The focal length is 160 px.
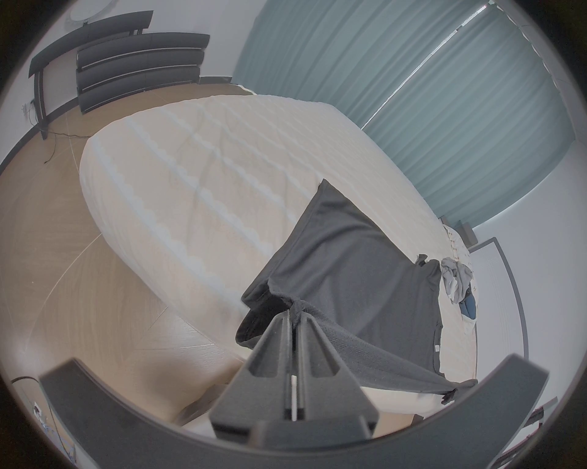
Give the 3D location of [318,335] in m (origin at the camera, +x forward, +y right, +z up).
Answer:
(0.069, 0.013, -0.049)

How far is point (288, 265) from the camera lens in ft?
0.69

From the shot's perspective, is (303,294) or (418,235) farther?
(418,235)

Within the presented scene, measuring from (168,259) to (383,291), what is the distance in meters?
0.36

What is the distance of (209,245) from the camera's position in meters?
0.18

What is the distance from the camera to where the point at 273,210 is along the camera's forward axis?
0.810ft

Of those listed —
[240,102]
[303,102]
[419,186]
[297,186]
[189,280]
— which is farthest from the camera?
[419,186]

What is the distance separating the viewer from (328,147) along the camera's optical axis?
1.585 feet

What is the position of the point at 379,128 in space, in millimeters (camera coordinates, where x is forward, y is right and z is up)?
(1171, 795, 977)

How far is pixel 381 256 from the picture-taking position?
1.096ft

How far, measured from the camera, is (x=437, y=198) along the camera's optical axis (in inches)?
50.60

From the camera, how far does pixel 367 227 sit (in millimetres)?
353

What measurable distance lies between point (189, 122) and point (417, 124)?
1673mm

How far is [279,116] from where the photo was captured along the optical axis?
1.431 ft

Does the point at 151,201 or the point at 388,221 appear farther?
the point at 388,221

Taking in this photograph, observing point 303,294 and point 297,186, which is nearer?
point 303,294

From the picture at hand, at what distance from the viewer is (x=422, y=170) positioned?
1.20 metres

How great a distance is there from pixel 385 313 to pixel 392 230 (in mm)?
277

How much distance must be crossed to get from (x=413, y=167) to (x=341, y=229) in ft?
5.10

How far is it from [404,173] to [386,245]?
4.670 feet

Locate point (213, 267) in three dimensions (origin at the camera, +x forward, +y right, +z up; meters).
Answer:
(0.169, -0.091, -0.038)

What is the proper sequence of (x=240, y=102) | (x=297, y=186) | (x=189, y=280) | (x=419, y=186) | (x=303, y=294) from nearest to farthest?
(x=189, y=280) < (x=303, y=294) < (x=297, y=186) < (x=240, y=102) < (x=419, y=186)

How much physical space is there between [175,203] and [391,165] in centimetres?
123.5
